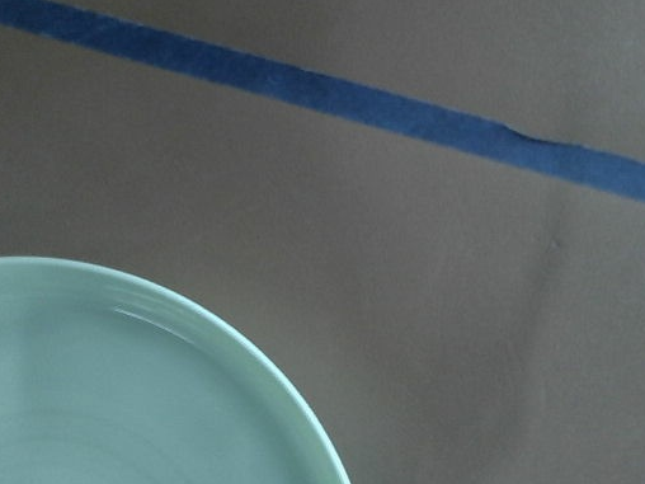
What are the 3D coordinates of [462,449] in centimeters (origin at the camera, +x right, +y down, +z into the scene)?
(4.1, 6.0, 16.8)

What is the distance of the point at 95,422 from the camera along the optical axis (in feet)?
0.55

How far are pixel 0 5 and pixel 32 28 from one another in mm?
13

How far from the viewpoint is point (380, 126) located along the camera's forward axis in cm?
17.6

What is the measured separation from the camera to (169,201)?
17.8cm

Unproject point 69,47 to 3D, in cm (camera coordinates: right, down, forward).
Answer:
(-7.8, -6.0, 18.3)

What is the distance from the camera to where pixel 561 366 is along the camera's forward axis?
168 millimetres

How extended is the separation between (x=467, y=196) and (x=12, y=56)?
14.6 cm

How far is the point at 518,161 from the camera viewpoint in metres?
0.17

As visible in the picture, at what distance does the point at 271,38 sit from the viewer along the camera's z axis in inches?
7.04

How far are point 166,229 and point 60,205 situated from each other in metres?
0.03

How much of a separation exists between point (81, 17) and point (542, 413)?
0.598 ft

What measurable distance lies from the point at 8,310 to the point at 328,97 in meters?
0.11

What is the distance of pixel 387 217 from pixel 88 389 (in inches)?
3.94

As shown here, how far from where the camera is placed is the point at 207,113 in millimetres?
179

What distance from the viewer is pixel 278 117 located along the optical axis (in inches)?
7.01

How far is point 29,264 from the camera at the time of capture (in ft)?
0.54

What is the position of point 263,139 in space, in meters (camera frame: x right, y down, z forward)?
(-0.018, -0.031, 0.178)
